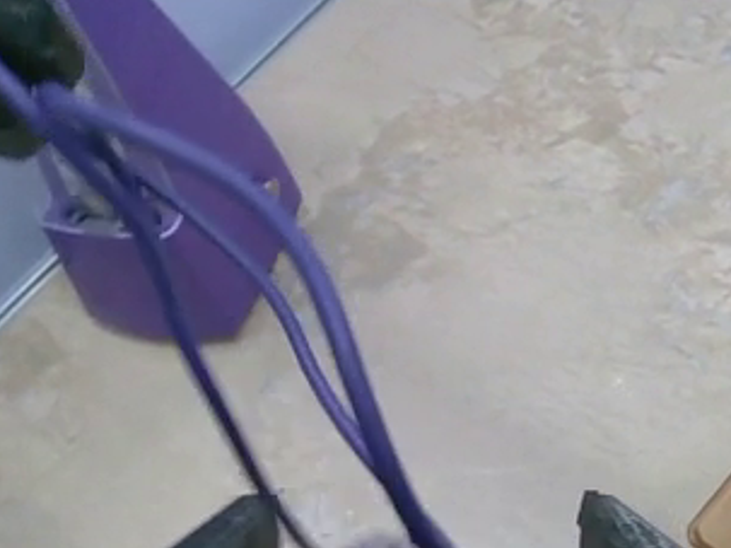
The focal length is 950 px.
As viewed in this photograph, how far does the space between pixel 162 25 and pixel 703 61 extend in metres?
0.27

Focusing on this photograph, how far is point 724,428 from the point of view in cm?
37.3

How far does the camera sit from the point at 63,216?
0.46 metres

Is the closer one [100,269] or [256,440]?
[256,440]

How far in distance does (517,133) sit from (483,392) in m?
0.16

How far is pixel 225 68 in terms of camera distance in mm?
629

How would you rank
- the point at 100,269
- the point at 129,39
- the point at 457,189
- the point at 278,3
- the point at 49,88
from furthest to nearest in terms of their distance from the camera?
the point at 278,3, the point at 457,189, the point at 100,269, the point at 129,39, the point at 49,88

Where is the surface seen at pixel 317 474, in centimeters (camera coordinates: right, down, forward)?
(-2.1, 8.9, 41.8)

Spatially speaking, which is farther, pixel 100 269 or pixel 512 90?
pixel 512 90

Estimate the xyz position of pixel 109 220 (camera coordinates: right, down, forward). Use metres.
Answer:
(-0.116, -0.023, 0.448)

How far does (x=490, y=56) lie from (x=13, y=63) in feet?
1.58

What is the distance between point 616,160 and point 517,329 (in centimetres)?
10.8

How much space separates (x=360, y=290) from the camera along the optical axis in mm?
475

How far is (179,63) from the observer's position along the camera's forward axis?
439 millimetres

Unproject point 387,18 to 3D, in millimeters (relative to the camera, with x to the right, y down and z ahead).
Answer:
(14, -153, 602)

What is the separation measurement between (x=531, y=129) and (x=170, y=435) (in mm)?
242

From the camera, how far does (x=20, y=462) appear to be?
0.47m

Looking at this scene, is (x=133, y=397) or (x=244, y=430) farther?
(x=133, y=397)

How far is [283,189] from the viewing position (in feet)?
1.67

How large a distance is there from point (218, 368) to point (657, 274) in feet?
0.71

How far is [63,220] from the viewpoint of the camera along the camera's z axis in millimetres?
463

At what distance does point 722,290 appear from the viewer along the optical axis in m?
0.41

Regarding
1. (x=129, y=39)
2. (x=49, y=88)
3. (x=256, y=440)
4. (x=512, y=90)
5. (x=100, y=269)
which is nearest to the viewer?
(x=49, y=88)
